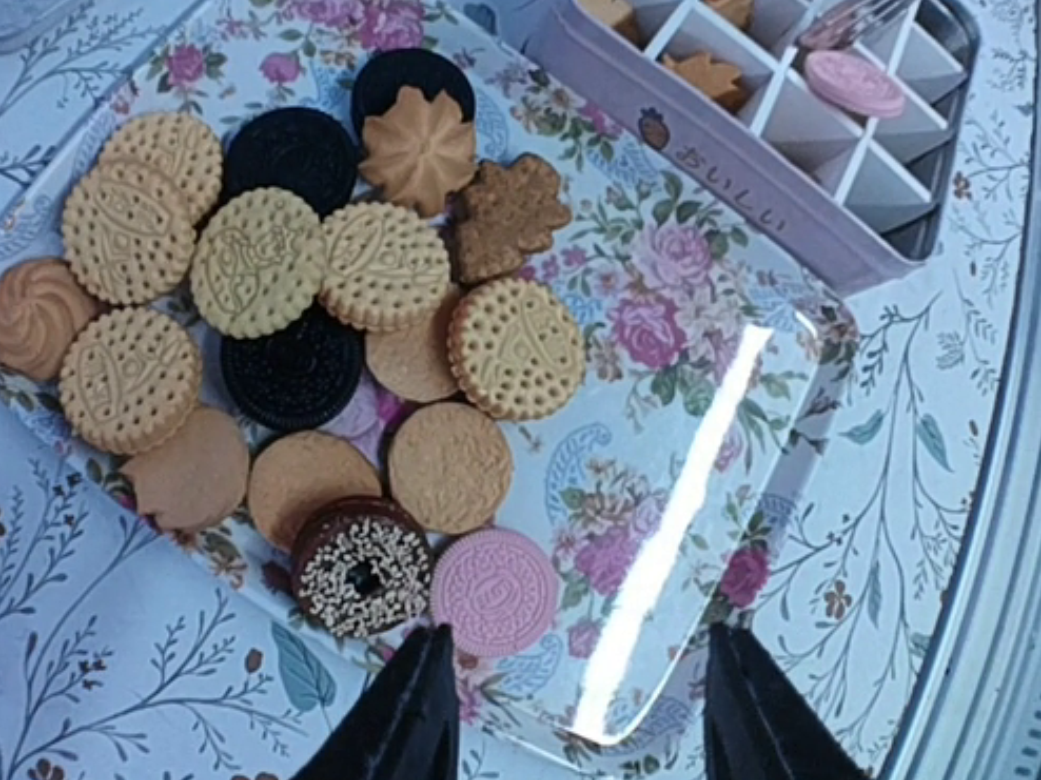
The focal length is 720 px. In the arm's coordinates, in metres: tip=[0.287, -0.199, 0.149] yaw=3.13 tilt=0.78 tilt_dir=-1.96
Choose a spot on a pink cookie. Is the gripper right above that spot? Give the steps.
Pink cookie: pixel (494, 585)
Spot straight below the gripper: (438, 564)
Error right in the image ≈ 0.018 m
Error up in the image ≈ -0.008 m
Image right, in the arm's axes = (cos(yaw), sin(yaw)) = (cos(3.13), sin(3.13)) = (-1.000, 0.012)
Image up, in the arm's axes = (-sin(yaw), cos(yaw)) = (-0.012, -1.000)
Move = error right × image right + error up × image up = 0.018 × (-1.000, 0.012) + (-0.008) × (-0.012, -1.000) = (-0.018, 0.008) m
Goal = tip + move = (0.287, -0.199) + (-0.018, 0.008) = (0.269, -0.191) m
Distance to move = √((-0.018)² + 0.008²) = 0.01970 m
Lined up (within 0.02 m)? 0.01970 < 0.02, so yes
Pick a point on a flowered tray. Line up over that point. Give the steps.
Flowered tray: pixel (654, 490)
Spot straight below the gripper: (438, 564)
Error right in the image ≈ 0.080 m
Error up in the image ≈ 0.024 m
Image right, in the arm's axes = (cos(yaw), sin(yaw)) = (cos(3.13), sin(3.13)) = (-1.000, 0.012)
Image up, in the arm's axes = (-sin(yaw), cos(yaw)) = (-0.012, -1.000)
Move = error right × image right + error up × image up = 0.080 × (-1.000, 0.012) + 0.024 × (-0.012, -1.000) = (-0.080, -0.023) m
Goal = tip + move = (0.287, -0.199) + (-0.080, -0.023) = (0.207, -0.222) m
Distance to move = √((-0.080)² + (-0.023)²) = 0.083 m
Lined up before moving (within 0.02 m)? 0.083 ≥ 0.02, so no
